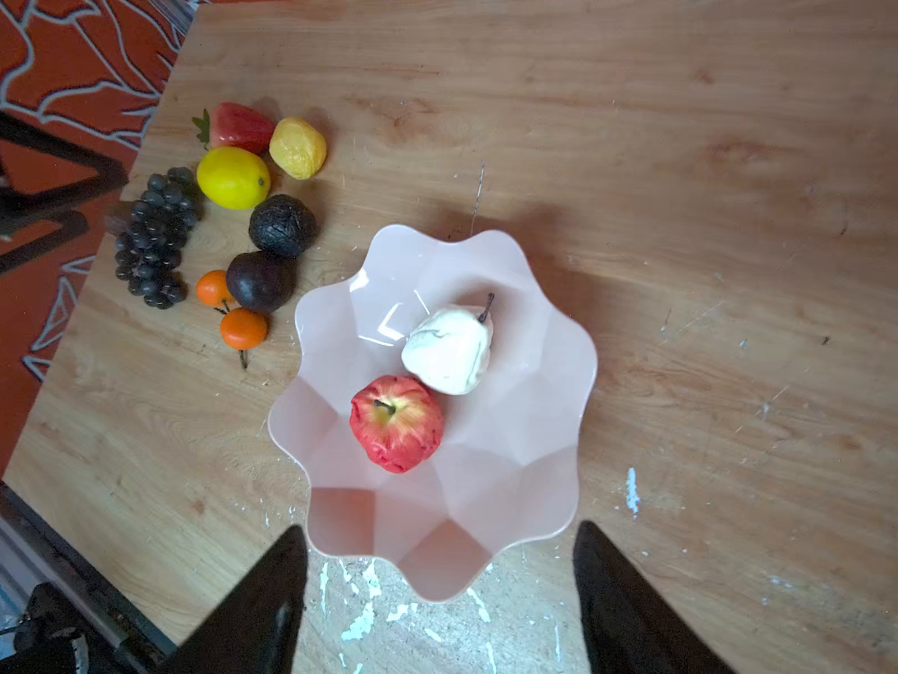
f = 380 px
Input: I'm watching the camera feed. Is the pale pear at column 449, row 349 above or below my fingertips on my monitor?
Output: above
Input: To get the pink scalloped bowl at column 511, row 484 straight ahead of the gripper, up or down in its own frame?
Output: down
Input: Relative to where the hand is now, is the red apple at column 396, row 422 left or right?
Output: left
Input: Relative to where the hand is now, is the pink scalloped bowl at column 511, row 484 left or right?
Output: right
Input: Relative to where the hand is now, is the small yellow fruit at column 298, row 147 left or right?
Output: left
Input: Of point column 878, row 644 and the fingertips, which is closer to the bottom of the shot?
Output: point column 878, row 644
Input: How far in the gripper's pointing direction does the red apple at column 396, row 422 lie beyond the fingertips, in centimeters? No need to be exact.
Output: 15
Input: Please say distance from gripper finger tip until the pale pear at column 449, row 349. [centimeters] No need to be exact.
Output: 17
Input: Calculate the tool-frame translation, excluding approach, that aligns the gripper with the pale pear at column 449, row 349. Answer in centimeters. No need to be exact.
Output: 1 right, 5 down
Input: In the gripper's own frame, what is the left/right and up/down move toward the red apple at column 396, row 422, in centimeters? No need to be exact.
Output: 3 left, 9 down
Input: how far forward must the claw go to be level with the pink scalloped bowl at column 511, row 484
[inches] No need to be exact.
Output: 5
